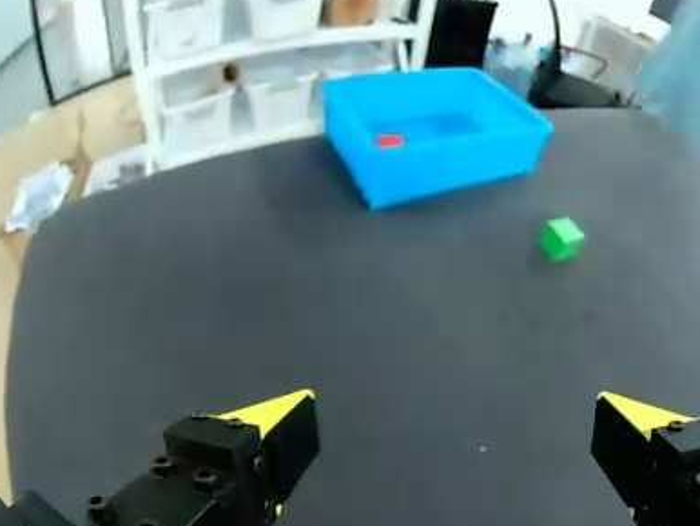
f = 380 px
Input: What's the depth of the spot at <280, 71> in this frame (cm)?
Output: 144.4 cm.
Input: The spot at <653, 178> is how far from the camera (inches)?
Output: 17.8 in.
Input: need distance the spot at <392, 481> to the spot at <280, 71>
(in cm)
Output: 157.0 cm.
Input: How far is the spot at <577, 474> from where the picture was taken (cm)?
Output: 20.7 cm.
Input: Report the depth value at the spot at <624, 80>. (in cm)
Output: 209.8 cm.
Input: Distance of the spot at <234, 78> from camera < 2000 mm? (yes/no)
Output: Yes.
